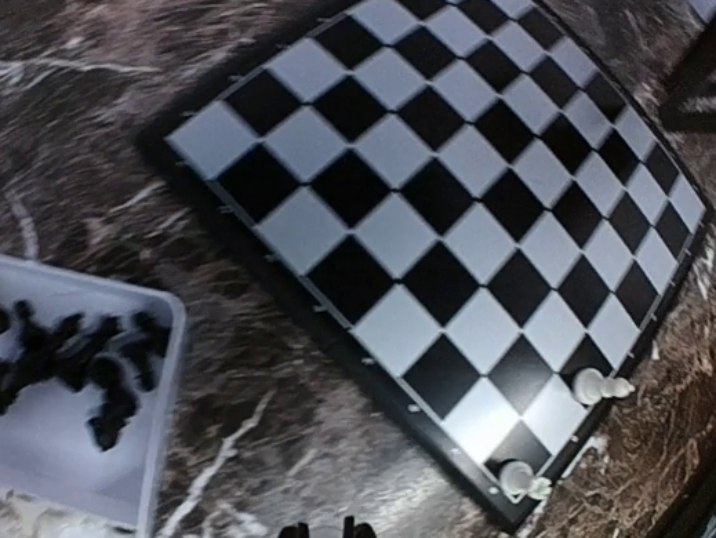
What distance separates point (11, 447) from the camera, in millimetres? 180 mm
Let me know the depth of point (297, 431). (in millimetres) 217 mm
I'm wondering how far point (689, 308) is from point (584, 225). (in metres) 0.125 m
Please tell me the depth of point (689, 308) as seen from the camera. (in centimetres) 28.7 cm
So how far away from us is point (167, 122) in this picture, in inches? 8.4 in
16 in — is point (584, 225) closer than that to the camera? yes
